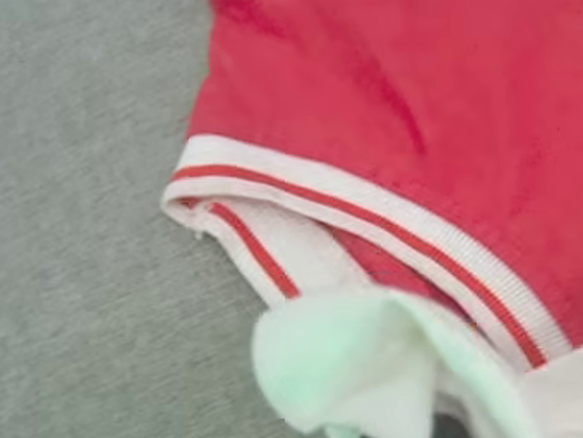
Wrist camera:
Find the depth of the spot at column 185, row 87. (in cm)
=> about 21.8 cm
Between the spot at column 197, row 353 and the spot at column 340, row 36, how far is it? (in cm)
=> about 8.8 cm
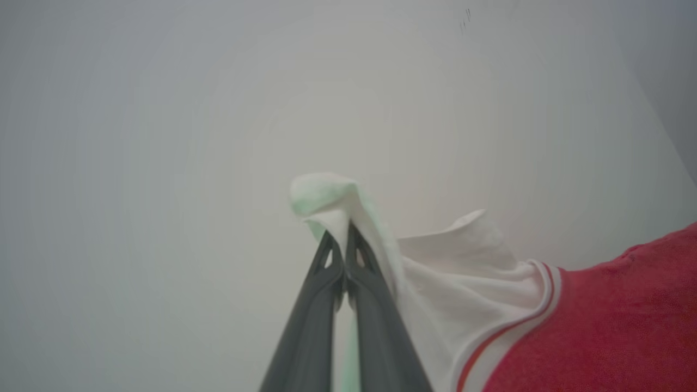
Find the depth of the spot at column 183, row 352. (in cm)
=> about 20.5 cm
Between the spot at column 161, row 371 and the spot at column 169, row 347, how far is it? (in cm)
=> about 1.9 cm
